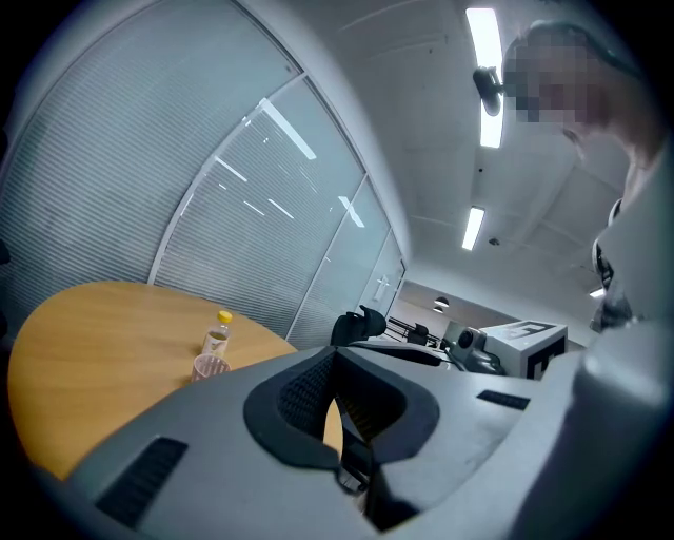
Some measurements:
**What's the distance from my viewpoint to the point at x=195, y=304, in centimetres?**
64.3

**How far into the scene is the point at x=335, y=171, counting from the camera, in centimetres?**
127.1

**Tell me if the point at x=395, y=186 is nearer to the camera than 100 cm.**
no

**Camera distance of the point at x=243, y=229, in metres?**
0.872

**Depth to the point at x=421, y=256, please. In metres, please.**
3.934

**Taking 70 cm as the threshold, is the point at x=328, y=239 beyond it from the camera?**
yes

